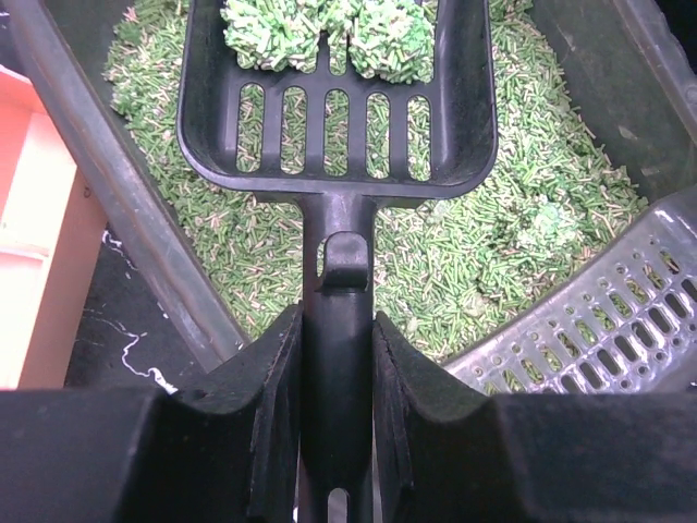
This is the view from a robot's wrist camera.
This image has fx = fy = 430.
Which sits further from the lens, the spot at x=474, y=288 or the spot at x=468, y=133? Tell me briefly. It's the spot at x=474, y=288.
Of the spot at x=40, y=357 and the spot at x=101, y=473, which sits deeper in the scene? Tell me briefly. It would be the spot at x=40, y=357.
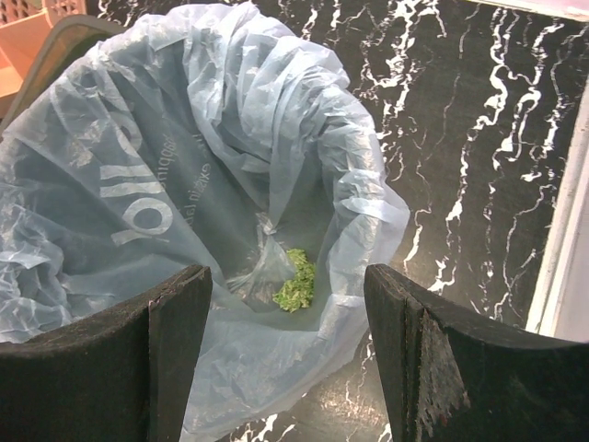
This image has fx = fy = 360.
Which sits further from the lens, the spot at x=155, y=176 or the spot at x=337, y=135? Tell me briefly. It's the spot at x=155, y=176.
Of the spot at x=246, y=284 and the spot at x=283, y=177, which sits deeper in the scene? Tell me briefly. It would be the spot at x=246, y=284.
